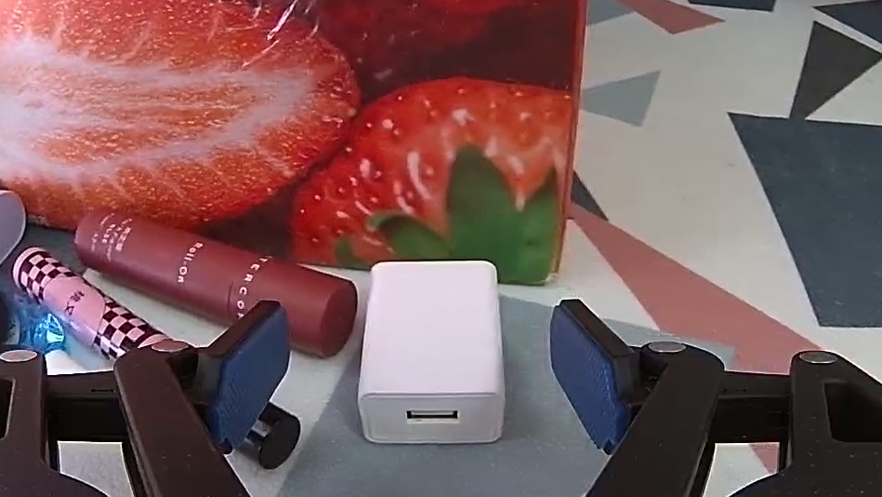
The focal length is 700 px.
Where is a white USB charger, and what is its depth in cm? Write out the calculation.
Pixel: (431, 352)
Endpoints: (362, 353), (503, 353)
Size in pixels = 503 - 362 = 141 px
Actual size: about 3.5 cm
Distance from the camera = focal length * actual size / size in pixels = 700 * 3.5 / 141 = 17.4 cm
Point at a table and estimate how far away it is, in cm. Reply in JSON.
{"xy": [871, 170], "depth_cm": 25.8}
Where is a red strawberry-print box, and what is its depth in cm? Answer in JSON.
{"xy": [230, 49], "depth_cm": 18.9}
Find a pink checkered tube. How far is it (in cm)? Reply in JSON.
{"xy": [90, 310], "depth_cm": 18.8}
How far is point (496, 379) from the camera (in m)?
0.159
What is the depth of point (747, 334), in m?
0.190
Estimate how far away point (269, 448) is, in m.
0.155
